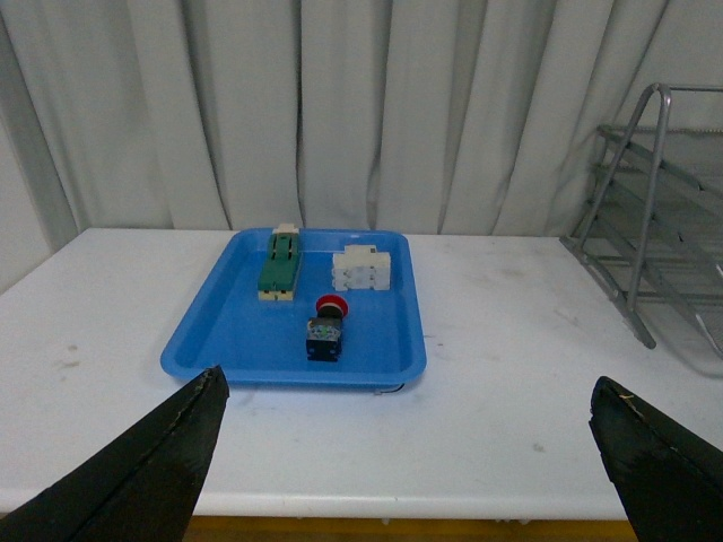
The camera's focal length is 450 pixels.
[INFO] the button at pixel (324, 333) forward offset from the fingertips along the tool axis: 11.8 inches
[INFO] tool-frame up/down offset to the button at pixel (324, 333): Down: 8.5 inches
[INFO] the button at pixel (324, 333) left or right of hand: Left
